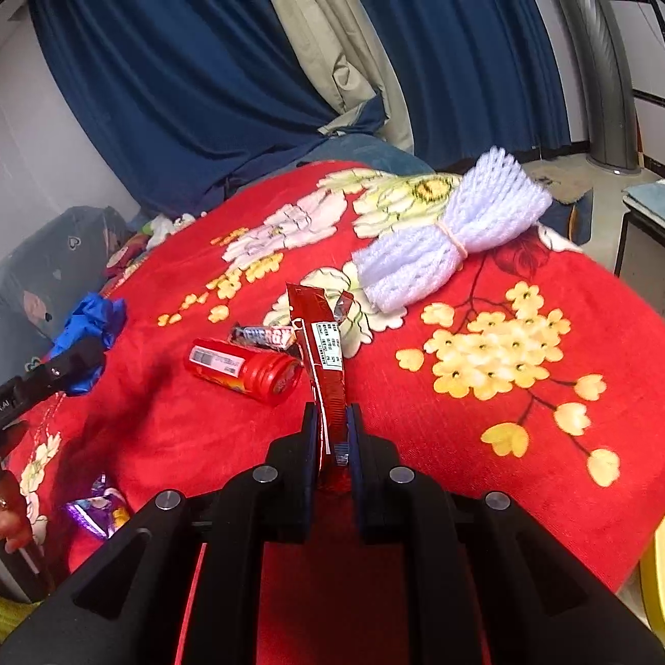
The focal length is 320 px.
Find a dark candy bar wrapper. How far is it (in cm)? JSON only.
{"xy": [103, 513], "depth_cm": 14.0}
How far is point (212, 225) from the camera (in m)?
0.502
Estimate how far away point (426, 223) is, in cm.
23.7
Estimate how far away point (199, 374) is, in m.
0.210
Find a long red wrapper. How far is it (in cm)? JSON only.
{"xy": [315, 331], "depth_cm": 14.1}
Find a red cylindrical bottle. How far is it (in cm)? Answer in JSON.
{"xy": [267, 377], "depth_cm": 17.4}
